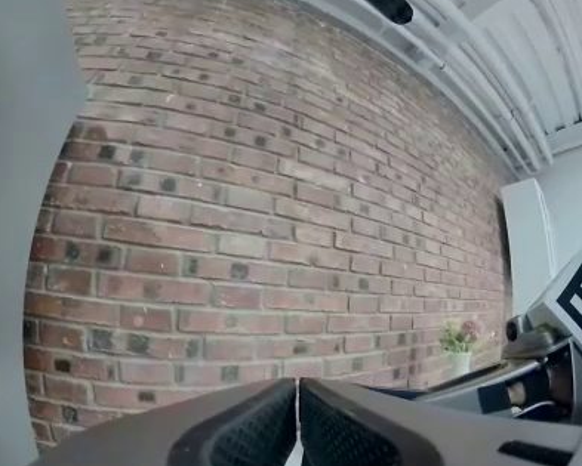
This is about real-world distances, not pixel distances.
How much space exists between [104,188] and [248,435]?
0.584m

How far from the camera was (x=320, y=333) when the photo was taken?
1.825 feet

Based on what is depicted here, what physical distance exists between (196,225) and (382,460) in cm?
52.8

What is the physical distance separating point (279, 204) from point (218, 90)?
39.5 cm

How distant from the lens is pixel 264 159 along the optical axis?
615 mm

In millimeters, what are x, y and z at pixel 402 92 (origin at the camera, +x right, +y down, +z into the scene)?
(586, -785, 1075)

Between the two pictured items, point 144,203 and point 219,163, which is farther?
point 219,163

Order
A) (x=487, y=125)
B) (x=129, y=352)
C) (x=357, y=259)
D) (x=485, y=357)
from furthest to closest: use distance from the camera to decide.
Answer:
(x=487, y=125)
(x=485, y=357)
(x=357, y=259)
(x=129, y=352)

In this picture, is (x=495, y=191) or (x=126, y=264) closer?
(x=126, y=264)

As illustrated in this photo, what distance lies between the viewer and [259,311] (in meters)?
0.508

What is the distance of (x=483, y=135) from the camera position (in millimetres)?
1673

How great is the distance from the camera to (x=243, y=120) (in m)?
0.621

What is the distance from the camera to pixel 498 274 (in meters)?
1.172

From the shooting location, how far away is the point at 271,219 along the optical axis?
22.79 inches

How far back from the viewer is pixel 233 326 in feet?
1.555

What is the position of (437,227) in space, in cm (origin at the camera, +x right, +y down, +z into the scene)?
(65.5, -4.4, 90.3)

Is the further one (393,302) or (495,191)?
(495,191)

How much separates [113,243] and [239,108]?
1.605 ft

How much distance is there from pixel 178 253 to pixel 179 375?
270 millimetres

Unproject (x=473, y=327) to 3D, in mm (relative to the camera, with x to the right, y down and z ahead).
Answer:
(576, 279, 540)

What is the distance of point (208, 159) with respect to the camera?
55.0cm

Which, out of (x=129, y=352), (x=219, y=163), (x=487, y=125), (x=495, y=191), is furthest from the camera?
(x=487, y=125)

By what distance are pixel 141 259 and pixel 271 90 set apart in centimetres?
63.3
